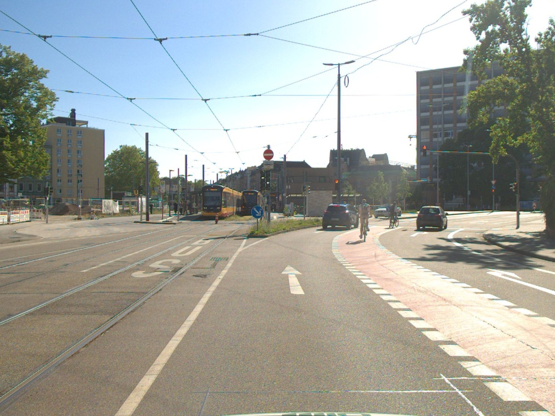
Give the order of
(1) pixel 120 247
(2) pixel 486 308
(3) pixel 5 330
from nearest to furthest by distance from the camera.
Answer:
1. (3) pixel 5 330
2. (2) pixel 486 308
3. (1) pixel 120 247

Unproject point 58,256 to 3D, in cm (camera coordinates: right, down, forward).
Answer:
(-659, 138, 1714)

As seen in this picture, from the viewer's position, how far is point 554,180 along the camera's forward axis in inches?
966

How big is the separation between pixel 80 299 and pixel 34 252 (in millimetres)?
11270

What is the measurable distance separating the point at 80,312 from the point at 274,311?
2768mm

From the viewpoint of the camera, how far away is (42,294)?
9.73 m

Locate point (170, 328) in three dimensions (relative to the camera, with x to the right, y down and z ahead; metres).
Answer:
(-1.33, 1.43, 7.04)

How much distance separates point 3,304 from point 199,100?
1543 centimetres

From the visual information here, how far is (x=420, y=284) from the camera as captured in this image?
11086 mm

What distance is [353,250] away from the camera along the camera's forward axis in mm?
19983

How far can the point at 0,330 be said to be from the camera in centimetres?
699

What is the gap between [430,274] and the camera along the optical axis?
1284 centimetres

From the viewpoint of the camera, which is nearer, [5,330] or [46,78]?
[5,330]

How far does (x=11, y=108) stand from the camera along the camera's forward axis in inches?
2793

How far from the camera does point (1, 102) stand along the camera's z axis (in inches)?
2677

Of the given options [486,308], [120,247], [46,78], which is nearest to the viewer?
[486,308]

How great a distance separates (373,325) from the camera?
7305 mm

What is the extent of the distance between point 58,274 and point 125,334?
21.8 ft

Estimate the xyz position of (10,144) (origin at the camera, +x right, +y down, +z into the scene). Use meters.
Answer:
(-31.54, -7.12, 67.38)

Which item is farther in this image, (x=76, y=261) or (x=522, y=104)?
(x=522, y=104)

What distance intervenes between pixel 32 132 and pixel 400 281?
68665 millimetres

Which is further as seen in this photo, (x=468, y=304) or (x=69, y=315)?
(x=468, y=304)

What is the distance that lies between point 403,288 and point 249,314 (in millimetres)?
3753
